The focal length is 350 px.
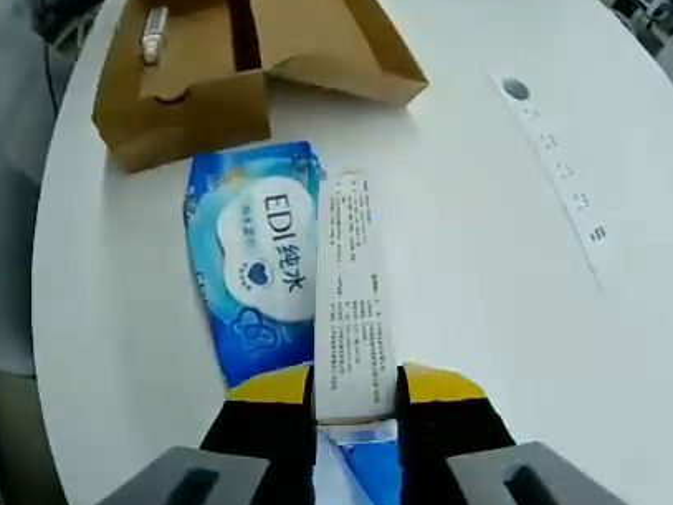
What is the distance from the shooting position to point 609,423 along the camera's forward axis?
23.8 centimetres

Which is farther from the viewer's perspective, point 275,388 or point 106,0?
point 106,0

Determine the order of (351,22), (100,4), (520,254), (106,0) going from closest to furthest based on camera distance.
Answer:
(520,254), (351,22), (106,0), (100,4)

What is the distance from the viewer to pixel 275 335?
0.22 m

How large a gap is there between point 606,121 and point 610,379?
14.15 inches

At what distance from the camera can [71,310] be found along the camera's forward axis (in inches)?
10.05

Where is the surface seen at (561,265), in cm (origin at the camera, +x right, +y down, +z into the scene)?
(21.9, 1.8, 29.2)

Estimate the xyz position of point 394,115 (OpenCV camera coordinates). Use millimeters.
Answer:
(60, -143, 340)

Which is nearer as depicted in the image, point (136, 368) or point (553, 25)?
point (136, 368)

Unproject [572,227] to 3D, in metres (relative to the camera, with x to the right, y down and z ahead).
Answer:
(0.248, -0.020, 0.307)

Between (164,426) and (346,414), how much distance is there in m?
0.21

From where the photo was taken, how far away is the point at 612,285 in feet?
0.94

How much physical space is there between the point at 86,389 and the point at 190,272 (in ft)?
0.50

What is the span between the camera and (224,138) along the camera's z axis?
300 millimetres

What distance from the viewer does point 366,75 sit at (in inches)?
10.40

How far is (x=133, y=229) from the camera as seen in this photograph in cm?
28.5

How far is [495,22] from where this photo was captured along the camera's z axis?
42.5 centimetres

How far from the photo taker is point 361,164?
317 millimetres

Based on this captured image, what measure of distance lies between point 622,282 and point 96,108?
1.784 ft

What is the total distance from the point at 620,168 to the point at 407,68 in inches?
12.55

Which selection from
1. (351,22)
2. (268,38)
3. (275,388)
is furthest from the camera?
(351,22)

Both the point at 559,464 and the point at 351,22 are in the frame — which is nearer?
the point at 559,464

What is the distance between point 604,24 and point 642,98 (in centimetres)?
26.5
